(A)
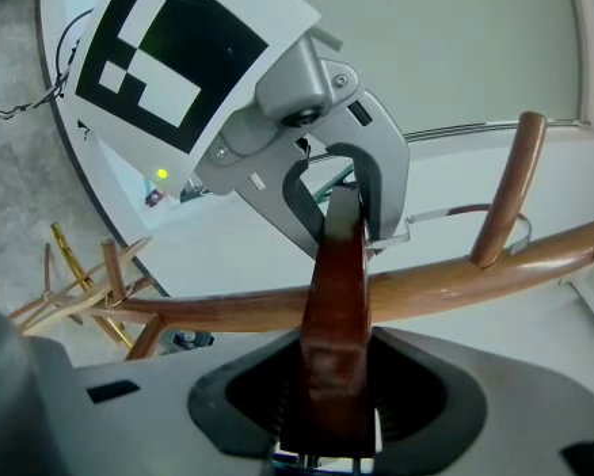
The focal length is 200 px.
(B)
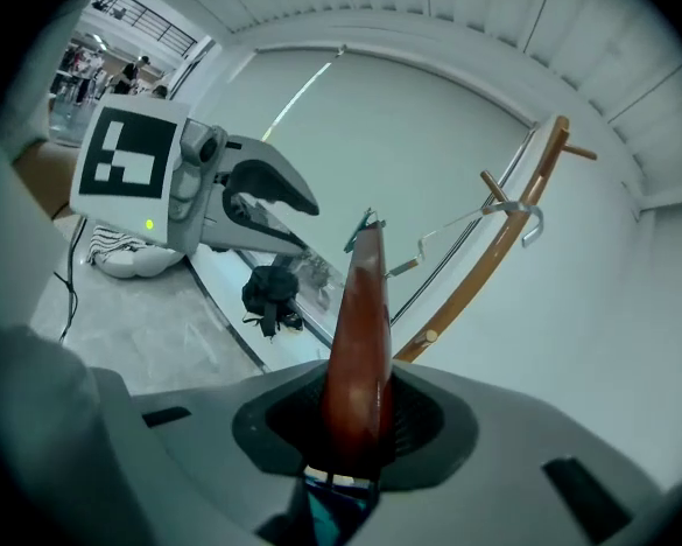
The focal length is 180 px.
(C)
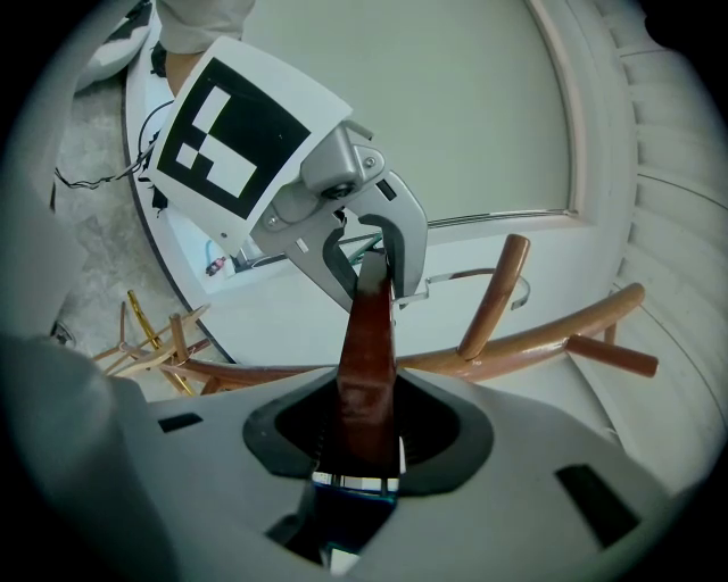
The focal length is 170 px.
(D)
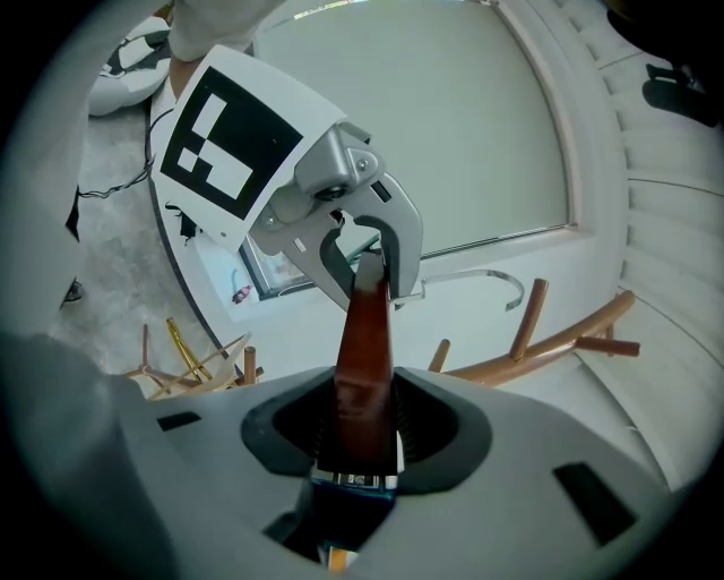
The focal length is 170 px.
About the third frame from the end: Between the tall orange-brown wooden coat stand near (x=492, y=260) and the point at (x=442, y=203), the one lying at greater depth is the point at (x=442, y=203).
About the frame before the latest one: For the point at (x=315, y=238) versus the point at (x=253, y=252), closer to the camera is the point at (x=315, y=238).
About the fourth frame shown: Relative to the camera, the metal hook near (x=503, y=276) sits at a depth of 25 in.
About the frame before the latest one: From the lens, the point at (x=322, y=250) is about 5 in away.
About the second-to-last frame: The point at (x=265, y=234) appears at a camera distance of 4 in.
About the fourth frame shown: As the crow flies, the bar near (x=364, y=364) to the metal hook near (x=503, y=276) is 33 in.
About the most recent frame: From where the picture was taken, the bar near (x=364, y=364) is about 4 in away.
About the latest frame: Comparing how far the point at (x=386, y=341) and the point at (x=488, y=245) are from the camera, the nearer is the point at (x=386, y=341).
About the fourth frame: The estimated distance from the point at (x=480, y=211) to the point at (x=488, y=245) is 7 in.
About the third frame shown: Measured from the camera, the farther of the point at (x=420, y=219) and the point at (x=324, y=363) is the point at (x=324, y=363).
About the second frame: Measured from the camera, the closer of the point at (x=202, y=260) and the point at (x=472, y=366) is the point at (x=472, y=366).
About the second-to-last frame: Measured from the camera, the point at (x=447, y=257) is 24 in away.
